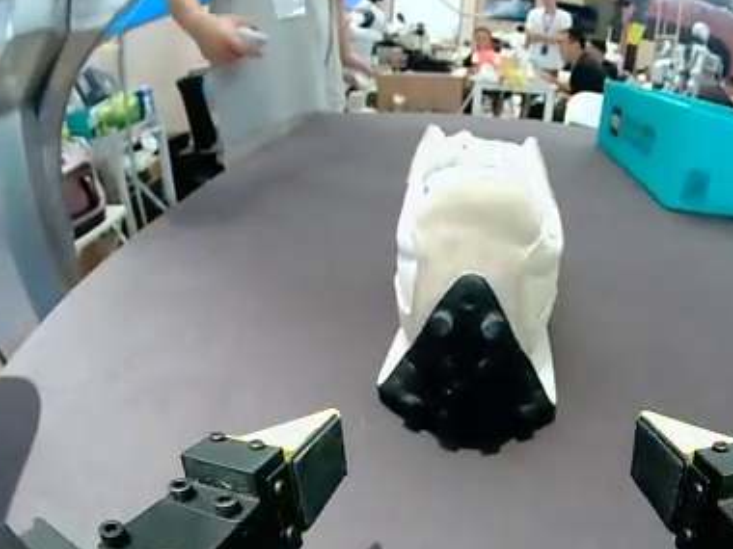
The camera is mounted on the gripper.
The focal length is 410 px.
### What's the camera-distance offset of point (x=191, y=168) beyond the shoe near (x=473, y=282) in centimetres? A rough figure will do.
197 cm.

### Distance from the shoe near (x=473, y=282) to point (x=191, y=168) in centimetres? A rough figure will do.
231 cm.

### Any idea how far point (x=473, y=93) is from point (x=392, y=428) in centimetres? A rough figure will do.
270 cm.

### Would you say point (x=473, y=216) sits under 12 cm away from the camera? Reply YES or NO.
NO.

### what is distance of point (x=473, y=93) to the camera
In centimetres, please. A rough figure will do.
247 cm.

### Estimate how far from the lens point (x=259, y=482) is. In centimetres, please. A rough figure will do.
7 cm.

### closest to cam between point (x=392, y=428) and point (x=654, y=235)?
Point (x=392, y=428).

